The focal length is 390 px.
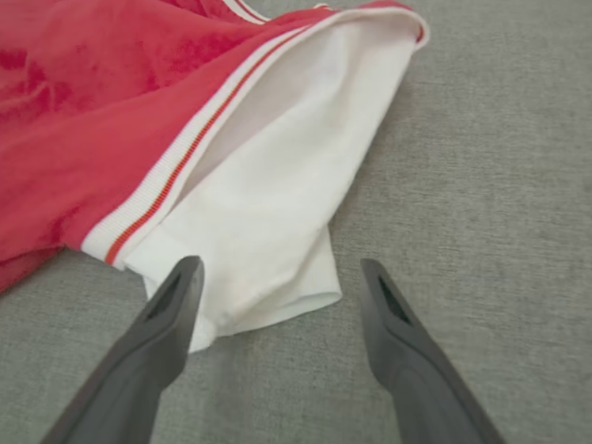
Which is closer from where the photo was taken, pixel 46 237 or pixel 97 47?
pixel 46 237

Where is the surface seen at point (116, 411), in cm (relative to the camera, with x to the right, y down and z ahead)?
(-3.2, 3.4, 6.8)

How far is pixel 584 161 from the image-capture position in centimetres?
15.8

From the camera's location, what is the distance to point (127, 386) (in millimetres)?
72

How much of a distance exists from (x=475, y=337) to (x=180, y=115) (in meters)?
0.133

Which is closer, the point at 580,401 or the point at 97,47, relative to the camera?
the point at 580,401

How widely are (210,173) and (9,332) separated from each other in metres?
0.107

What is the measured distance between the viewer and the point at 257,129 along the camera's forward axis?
14.1 centimetres

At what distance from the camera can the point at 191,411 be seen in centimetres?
13.1

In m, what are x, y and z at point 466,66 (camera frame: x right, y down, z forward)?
(0.084, -0.077, 0.190)

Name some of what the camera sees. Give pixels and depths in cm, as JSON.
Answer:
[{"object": "white sleeve", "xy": [267, 189], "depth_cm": 13.9}]

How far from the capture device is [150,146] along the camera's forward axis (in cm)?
14.7

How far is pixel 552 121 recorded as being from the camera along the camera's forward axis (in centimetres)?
16.9

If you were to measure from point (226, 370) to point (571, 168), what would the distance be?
0.511 ft

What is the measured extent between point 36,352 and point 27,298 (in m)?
0.024

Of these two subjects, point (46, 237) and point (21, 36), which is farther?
point (21, 36)

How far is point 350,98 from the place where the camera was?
5.67 inches

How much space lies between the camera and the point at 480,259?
0.473ft
